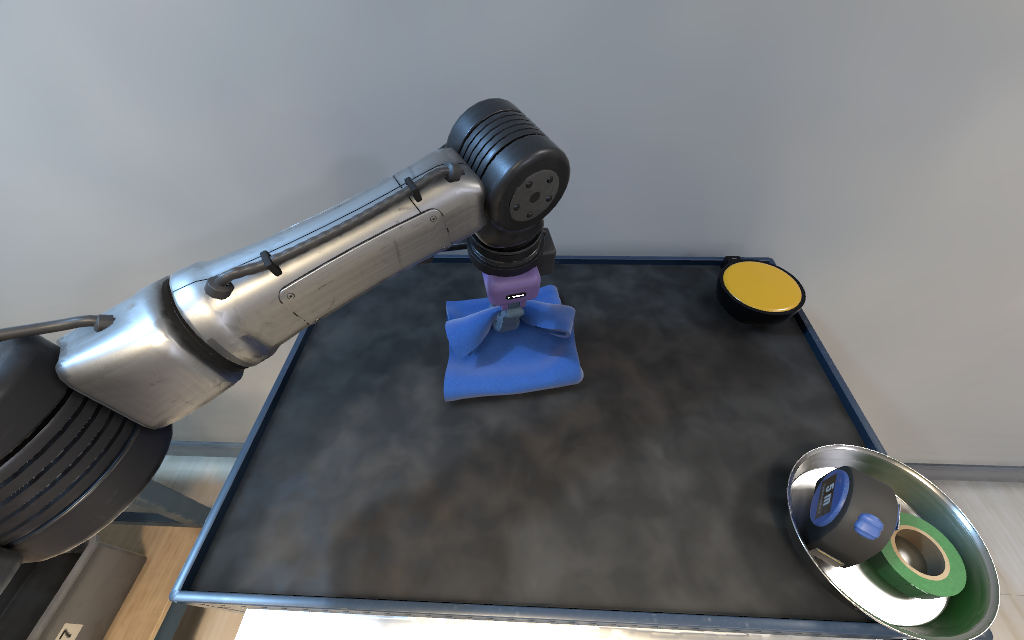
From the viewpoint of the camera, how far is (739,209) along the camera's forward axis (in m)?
0.596

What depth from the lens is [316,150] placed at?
55.2cm

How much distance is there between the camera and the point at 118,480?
8.37 inches

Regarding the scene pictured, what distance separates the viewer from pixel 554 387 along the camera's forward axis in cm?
46.8

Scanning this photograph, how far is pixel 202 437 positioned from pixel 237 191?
1.123 meters

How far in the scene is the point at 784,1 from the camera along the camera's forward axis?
16.14 inches

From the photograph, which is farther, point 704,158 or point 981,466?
point 981,466

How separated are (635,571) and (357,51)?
617 mm

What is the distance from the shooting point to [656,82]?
0.471 metres

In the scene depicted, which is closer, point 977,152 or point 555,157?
point 555,157

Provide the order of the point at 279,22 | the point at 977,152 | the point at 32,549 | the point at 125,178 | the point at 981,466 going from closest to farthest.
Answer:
the point at 32,549 → the point at 279,22 → the point at 977,152 → the point at 125,178 → the point at 981,466

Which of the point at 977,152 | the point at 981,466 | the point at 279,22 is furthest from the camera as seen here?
the point at 981,466

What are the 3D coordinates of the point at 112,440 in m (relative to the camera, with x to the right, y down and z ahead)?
(-0.214, 0.064, 0.213)

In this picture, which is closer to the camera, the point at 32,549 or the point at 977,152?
the point at 32,549

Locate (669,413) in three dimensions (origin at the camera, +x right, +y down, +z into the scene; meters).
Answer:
(0.180, 0.107, 0.456)

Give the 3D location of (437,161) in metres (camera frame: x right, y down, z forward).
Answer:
(-0.047, -0.101, 0.252)

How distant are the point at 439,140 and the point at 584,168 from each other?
0.202 metres

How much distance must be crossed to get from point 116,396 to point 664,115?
57.6 cm

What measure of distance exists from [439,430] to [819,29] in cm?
60.0

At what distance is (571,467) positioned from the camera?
1.371ft

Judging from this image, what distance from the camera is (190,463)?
1414 mm

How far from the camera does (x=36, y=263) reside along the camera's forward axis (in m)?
0.742

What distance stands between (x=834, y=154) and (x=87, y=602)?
1.622m
